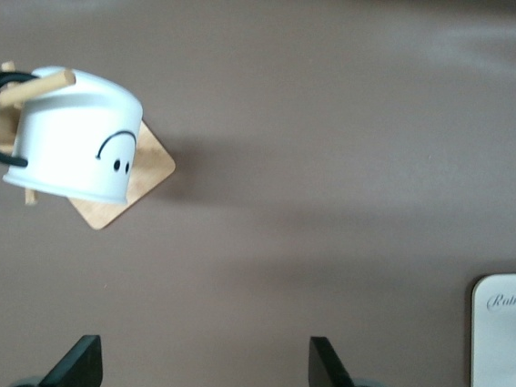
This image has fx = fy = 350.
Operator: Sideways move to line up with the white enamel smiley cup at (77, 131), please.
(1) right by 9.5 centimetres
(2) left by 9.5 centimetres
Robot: (2) left by 9.5 centimetres
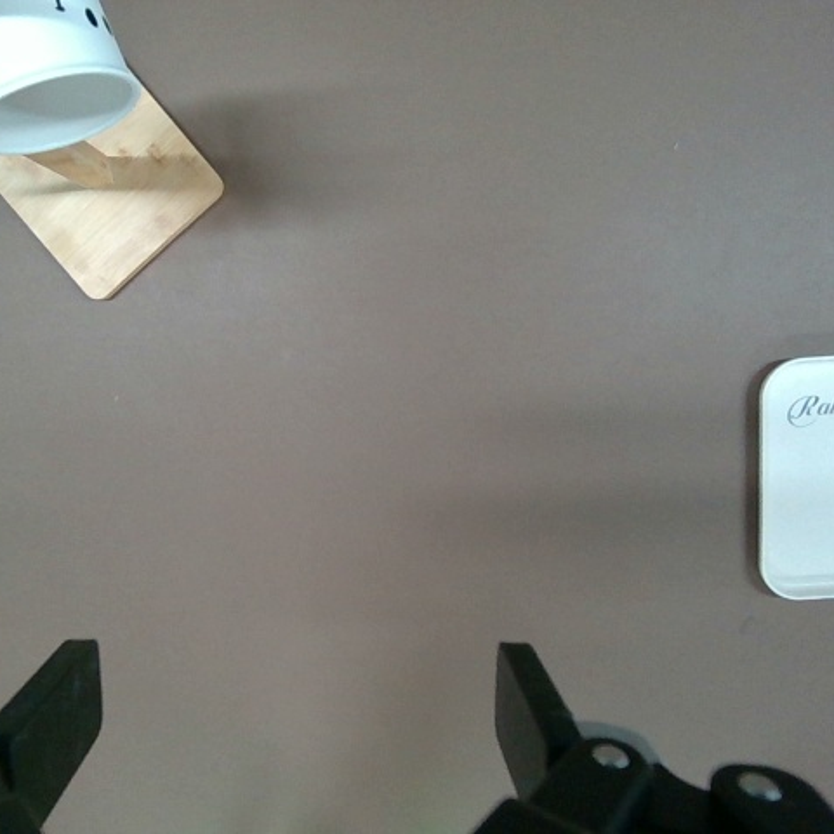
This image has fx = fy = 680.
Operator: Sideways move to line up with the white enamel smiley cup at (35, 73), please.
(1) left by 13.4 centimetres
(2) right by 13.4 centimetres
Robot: (1) left by 13.4 centimetres
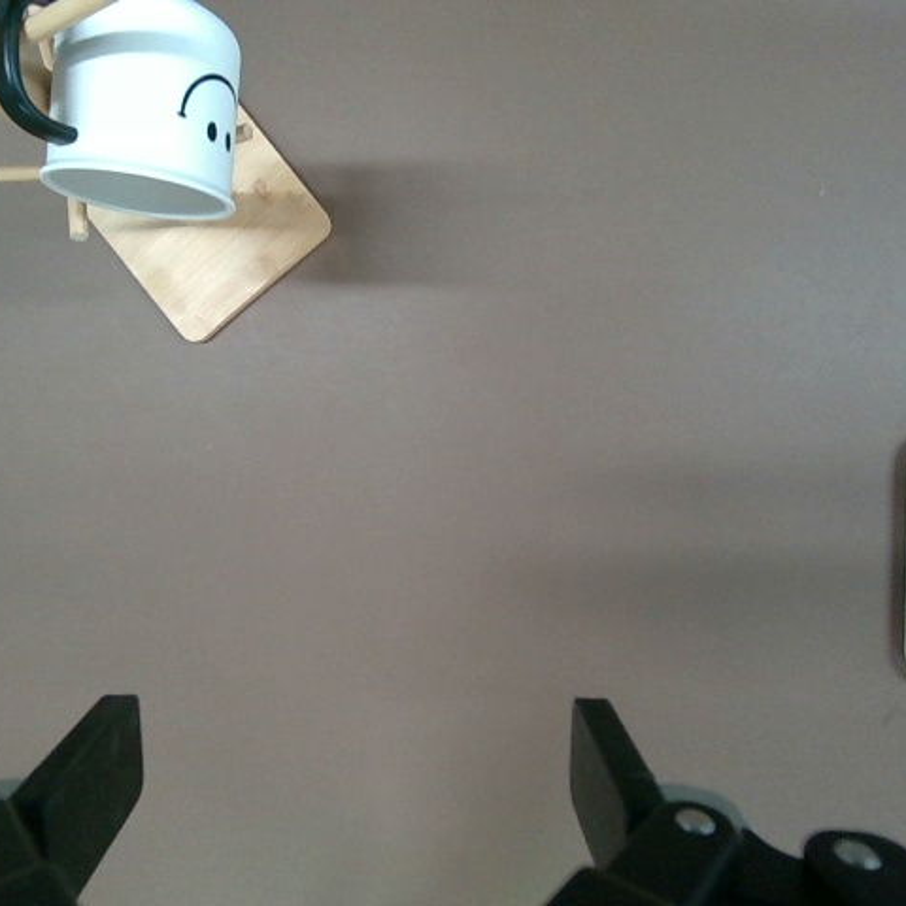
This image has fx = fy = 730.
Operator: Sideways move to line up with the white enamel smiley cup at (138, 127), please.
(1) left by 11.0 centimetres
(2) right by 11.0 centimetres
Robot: (1) left by 11.0 centimetres
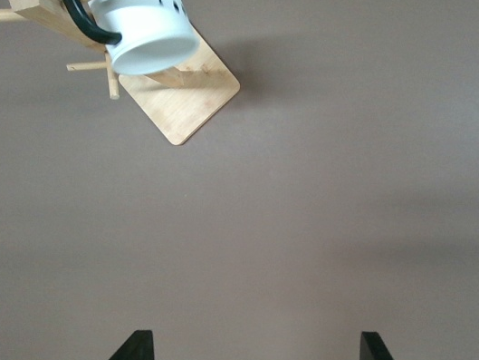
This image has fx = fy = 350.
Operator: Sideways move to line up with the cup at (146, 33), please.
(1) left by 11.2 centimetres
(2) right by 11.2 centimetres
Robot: (1) left by 11.2 centimetres
